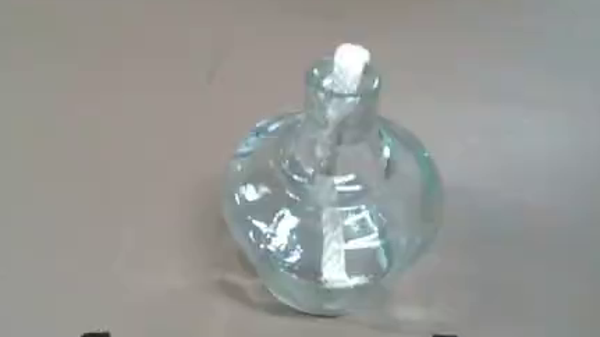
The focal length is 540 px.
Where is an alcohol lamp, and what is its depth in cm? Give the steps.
Location: (334, 201)
Edge pixels: (238, 248), (419, 139)
Size in the image = √((419 − 238)² + (248 − 139)²) = 211 px
Actual size ≈ 7.8 cm
Depth = focal length × actual size / size in the image = 540 × 7.8 / 211 = 20.0 cm
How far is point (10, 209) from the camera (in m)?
0.24
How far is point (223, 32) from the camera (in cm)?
33.5
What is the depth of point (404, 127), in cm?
28.4
